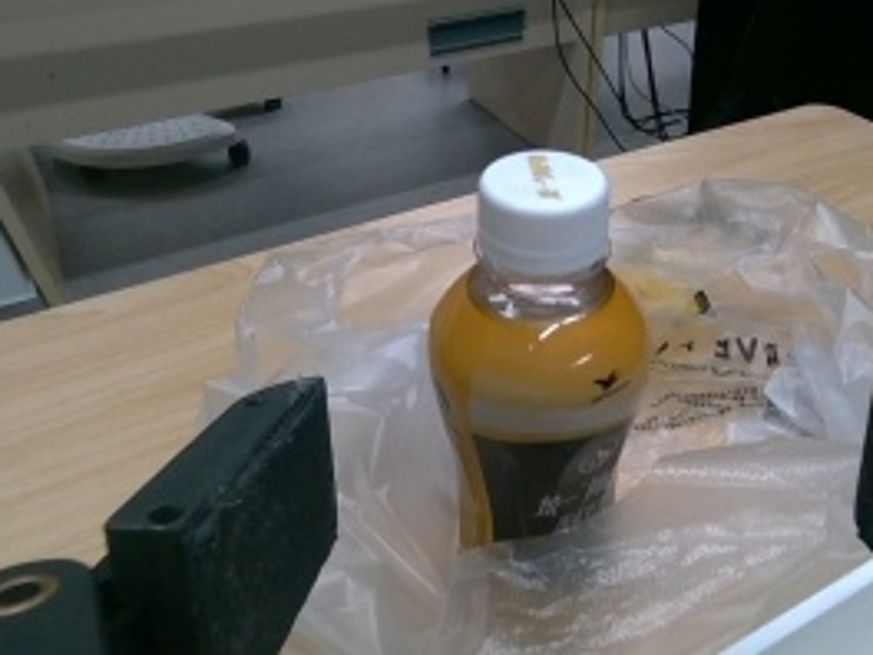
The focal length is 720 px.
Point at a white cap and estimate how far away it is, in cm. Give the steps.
Location: (543, 186)
Endpoints: (481, 213), (606, 213)
Apparent size = 606 - 481 = 125 px
Real size ≈ 2.7 cm
Depth = focal length × real size / apparent size = 720 × 2.7 / 125 = 15.6 cm
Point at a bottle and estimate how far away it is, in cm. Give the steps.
Location: (540, 335)
Endpoints: (430, 361), (642, 325)
Apparent size = √((642 - 430)² + (361 - 325)²) = 215 px
Real size ≈ 5.3 cm
Depth = focal length × real size / apparent size = 720 × 5.3 / 215 = 17.7 cm
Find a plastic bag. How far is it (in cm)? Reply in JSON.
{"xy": [484, 650], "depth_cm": 16.5}
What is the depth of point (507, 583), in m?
0.17
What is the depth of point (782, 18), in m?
1.33
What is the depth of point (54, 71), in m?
1.12
